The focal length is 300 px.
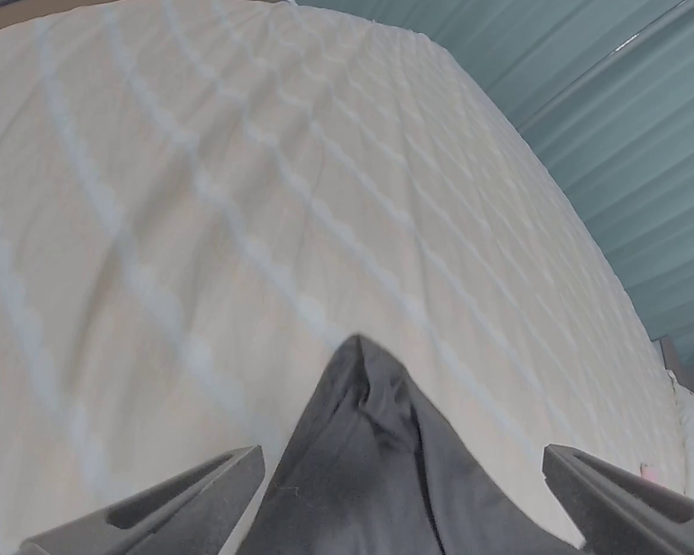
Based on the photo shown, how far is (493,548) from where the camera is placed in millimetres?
175

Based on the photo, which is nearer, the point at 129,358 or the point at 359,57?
the point at 129,358

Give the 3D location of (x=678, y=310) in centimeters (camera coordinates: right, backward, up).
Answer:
(159.7, -95.2, -12.8)

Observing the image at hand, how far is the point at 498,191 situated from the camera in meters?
0.50

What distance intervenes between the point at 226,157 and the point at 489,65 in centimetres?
135.9

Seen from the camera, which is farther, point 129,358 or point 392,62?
point 392,62

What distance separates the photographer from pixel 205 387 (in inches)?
6.34

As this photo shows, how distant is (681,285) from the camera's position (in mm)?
904

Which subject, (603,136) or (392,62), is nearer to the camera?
(392,62)

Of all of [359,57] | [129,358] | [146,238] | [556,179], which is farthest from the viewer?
[556,179]

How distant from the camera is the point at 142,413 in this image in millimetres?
138

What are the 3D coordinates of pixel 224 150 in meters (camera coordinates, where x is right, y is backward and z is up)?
(-0.103, -0.244, 0.106)

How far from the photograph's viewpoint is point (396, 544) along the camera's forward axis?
15.4cm

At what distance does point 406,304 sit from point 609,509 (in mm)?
222

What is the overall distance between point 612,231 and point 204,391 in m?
1.57

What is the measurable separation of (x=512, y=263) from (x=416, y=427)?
0.31 meters

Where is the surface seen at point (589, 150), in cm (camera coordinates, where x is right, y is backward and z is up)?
(97.3, -97.7, 55.5)

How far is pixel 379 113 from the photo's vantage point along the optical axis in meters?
0.41

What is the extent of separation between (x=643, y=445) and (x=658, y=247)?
1.03 metres

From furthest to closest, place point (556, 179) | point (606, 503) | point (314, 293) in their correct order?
point (556, 179) → point (314, 293) → point (606, 503)

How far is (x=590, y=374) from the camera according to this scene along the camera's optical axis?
398mm

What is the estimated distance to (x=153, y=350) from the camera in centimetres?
15.5

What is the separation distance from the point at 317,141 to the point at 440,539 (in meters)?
0.37
